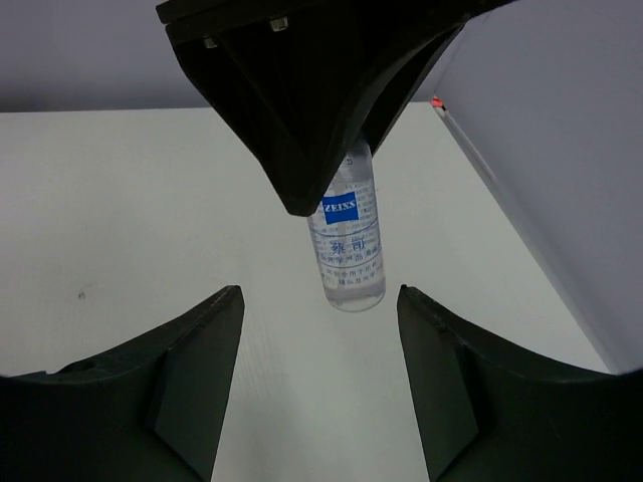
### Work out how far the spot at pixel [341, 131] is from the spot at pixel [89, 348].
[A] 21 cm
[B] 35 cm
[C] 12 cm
B

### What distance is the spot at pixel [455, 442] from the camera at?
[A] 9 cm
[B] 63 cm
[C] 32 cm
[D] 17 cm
A

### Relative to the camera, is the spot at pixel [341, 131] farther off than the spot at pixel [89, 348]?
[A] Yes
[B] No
B

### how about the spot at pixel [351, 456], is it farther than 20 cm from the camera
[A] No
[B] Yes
B

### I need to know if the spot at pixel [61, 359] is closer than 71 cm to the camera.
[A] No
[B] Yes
B

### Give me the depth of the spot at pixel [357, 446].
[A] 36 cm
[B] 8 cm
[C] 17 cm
A

